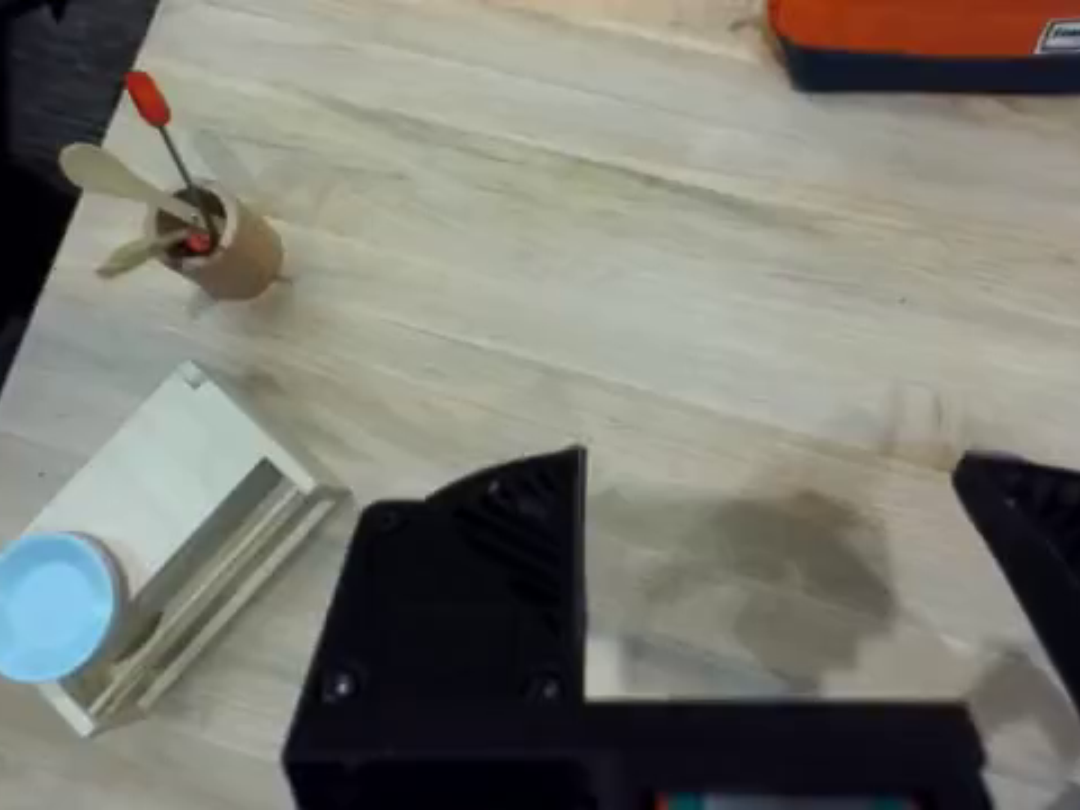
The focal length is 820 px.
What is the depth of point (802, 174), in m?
0.525
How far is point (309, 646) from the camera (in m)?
0.494
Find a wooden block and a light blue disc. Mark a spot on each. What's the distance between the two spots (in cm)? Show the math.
Wooden block: pixel (181, 541), depth ≈ 45.4 cm
Light blue disc: pixel (43, 606), depth ≈ 43.5 cm
Difference across the image ≈ 7.1 cm
Depth difference = 45.4 - 43.5 = 1.9 cm
Straight-line distance = sqrt(difference across the image^2 + depth difference^2) = sqrt(7.1^2 + 1.9^2) = 7.3 cm
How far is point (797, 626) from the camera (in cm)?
47.3
